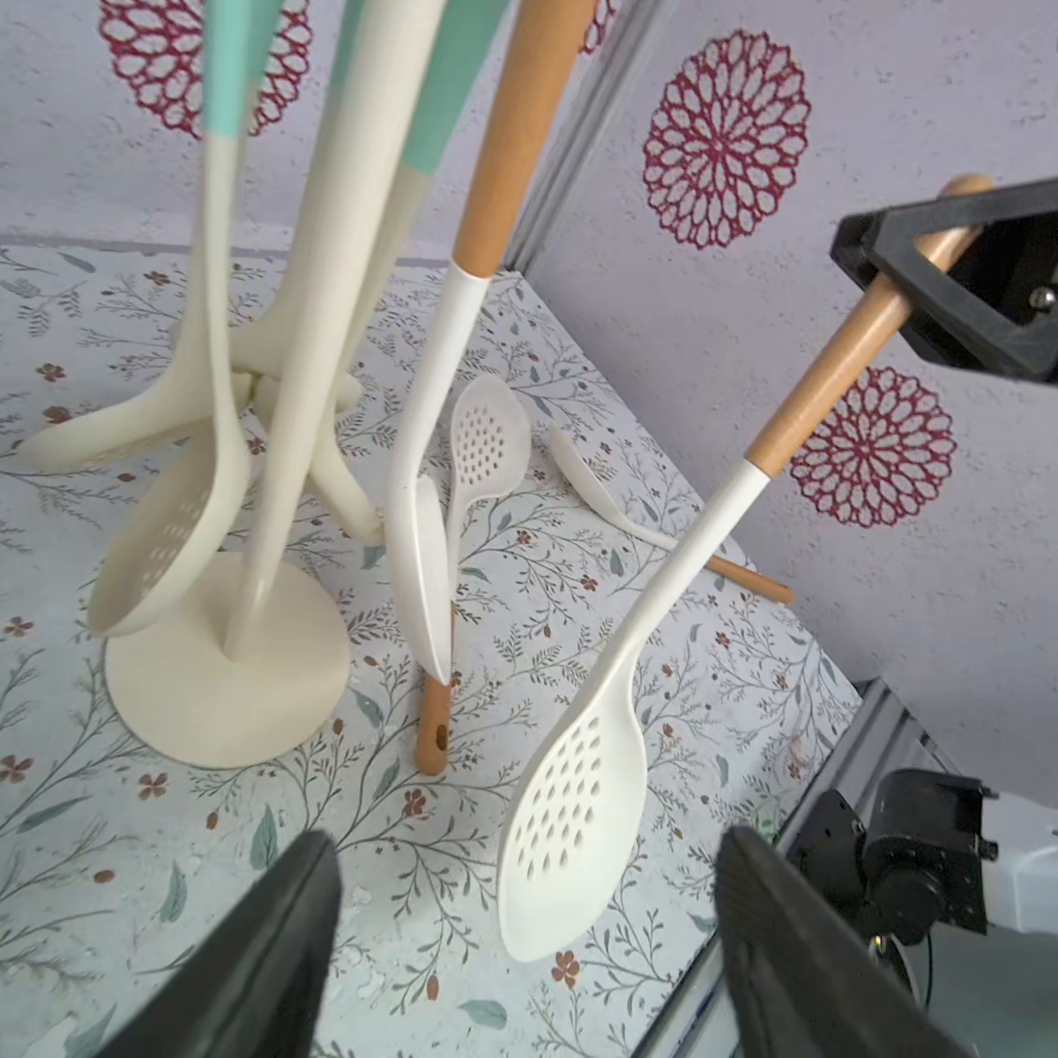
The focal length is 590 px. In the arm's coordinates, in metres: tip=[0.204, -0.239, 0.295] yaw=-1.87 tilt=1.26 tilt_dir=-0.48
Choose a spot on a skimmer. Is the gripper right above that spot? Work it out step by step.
Skimmer: pixel (574, 823)
Going straight down, the gripper lands at: (257, 1023)
Gap right in the image ≈ 0.107 m
Gap up in the image ≈ 0.067 m
Image right, in the arm's axes = (cos(yaw), sin(yaw)) = (cos(-1.87), sin(-1.87)) = (-0.295, -0.956)
Image up, in the arm's axes = (-sin(yaw), cos(yaw)) = (0.956, -0.295)
Move = gap right × image right + gap up × image up = 0.107 × (-0.295, -0.956) + 0.067 × (0.956, -0.295) = (0.032, -0.122) m
Target = tip + move = (0.204, -0.239) + (0.032, -0.122) = (0.236, -0.361) m
Distance to move = √(0.032² + (-0.122)²) = 0.126 m
Lined up (within 0.02 m)? 0.126 ≥ 0.02, so no
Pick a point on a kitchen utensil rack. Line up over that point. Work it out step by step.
Kitchen utensil rack: pixel (306, 319)
Going straight down, the gripper lands at: (257, 1023)
Gap right in the image ≈ -0.070 m, ignoring height (the point only appears right of the landing spot because of the viewpoint)
Gap up in the image ≈ 0.162 m
Image right, in the arm's axes = (cos(yaw), sin(yaw)) = (cos(-1.87), sin(-1.87)) = (-0.295, -0.956)
Image up, in the arm's axes = (-sin(yaw), cos(yaw)) = (0.956, -0.295)
Move = gap right × image right + gap up × image up = -0.070 × (-0.295, -0.956) + 0.162 × (0.956, -0.295) = (0.176, 0.019) m
Target = tip + move = (0.204, -0.239) + (0.176, 0.019) = (0.380, -0.220) m
Distance to move = √(0.176² + 0.019²) = 0.177 m
Lined up before moving (within 0.02 m)? 0.177 ≥ 0.02, so no
